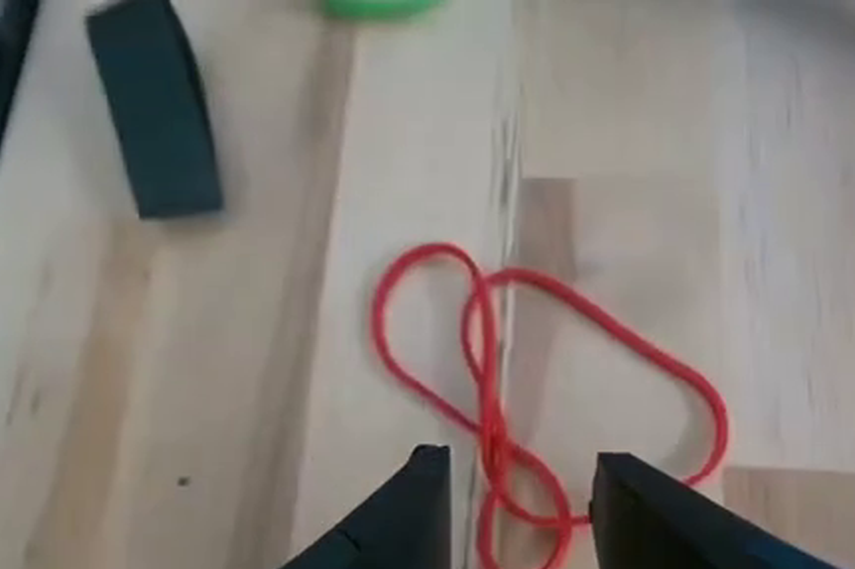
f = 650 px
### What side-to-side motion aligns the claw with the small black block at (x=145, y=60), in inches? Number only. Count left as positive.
3

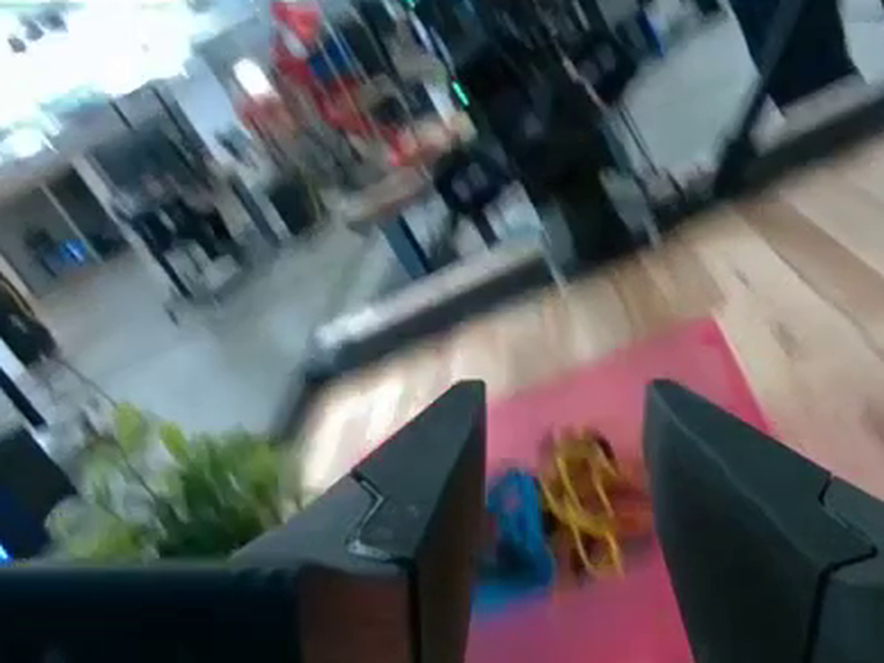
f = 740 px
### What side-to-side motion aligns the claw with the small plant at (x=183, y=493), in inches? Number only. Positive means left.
8

